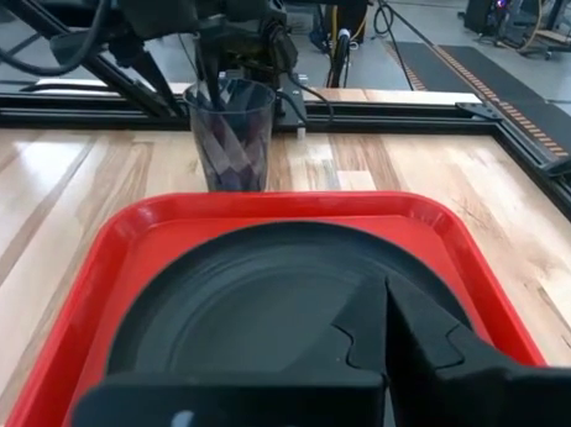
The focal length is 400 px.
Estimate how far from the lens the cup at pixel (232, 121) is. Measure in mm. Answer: 374 millimetres
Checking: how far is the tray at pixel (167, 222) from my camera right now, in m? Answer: 0.407 metres
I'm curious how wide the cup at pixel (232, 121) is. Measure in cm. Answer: 7.5 centimetres
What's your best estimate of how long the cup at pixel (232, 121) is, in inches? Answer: 4.5 inches
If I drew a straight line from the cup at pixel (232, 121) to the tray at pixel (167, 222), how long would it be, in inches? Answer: 4.9 inches
